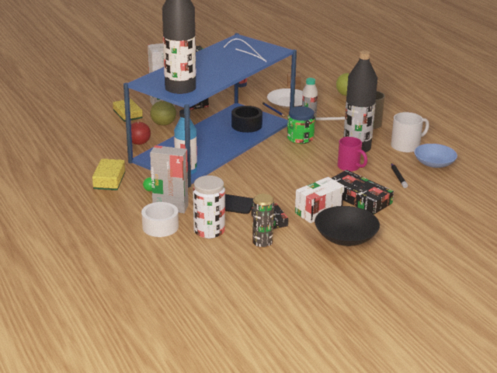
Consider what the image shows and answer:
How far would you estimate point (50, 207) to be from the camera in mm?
2428

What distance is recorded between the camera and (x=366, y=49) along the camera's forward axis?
3465 mm

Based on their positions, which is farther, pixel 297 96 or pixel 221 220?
pixel 297 96

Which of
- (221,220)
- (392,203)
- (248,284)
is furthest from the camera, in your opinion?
(392,203)

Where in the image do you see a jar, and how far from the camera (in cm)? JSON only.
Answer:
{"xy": [209, 207], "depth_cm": 225.0}

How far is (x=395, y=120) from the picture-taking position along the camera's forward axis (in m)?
2.715

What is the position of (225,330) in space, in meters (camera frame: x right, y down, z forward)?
(-0.051, 0.322, 1.987)

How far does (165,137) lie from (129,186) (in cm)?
31.7

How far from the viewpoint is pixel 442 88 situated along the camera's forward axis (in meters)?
3.148

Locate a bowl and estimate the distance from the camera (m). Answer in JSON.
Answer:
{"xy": [435, 155], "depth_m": 2.704}

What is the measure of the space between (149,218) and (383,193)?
643 mm

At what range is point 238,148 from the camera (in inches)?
106.89

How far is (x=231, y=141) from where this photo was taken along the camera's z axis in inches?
108.61

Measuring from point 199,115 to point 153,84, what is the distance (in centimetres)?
42.9

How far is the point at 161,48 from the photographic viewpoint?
9.492 feet

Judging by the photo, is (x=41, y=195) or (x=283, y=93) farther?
(x=283, y=93)

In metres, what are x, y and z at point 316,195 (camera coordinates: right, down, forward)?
(0.180, 0.024, 2.356)

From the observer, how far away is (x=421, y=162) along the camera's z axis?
2637 millimetres

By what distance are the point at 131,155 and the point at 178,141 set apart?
0.633ft
